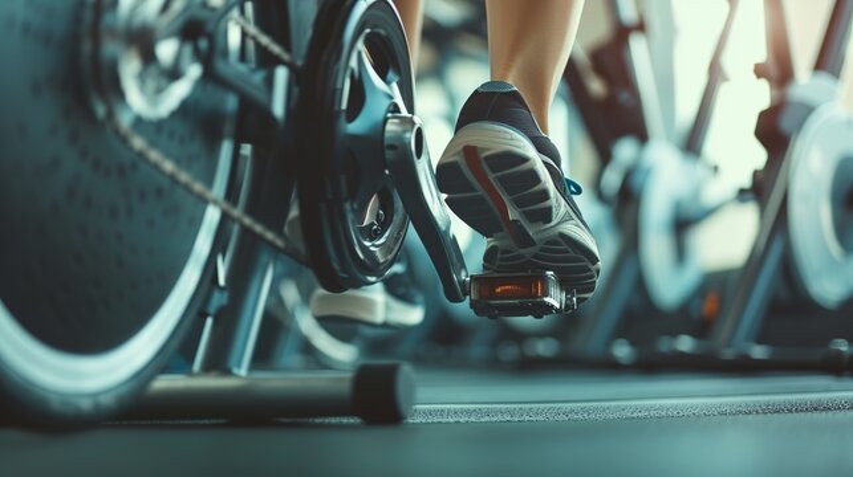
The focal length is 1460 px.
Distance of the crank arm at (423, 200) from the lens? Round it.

roughly 4ft

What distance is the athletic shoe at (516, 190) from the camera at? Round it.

roughly 4ft

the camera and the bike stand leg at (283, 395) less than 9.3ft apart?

yes

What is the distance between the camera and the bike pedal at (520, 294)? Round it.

roughly 4ft

